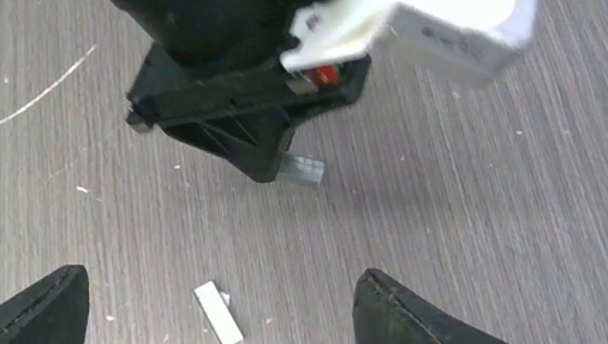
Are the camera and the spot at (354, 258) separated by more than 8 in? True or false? True
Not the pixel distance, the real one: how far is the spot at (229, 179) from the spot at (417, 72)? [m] My estimate is 0.133 m.
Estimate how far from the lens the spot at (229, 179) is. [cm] It's about 35.5 cm away.
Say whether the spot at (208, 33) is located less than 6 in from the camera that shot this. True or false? False
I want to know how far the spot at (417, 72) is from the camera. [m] Roughly 0.388 m.
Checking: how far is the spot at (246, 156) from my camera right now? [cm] Around 29.7 cm.
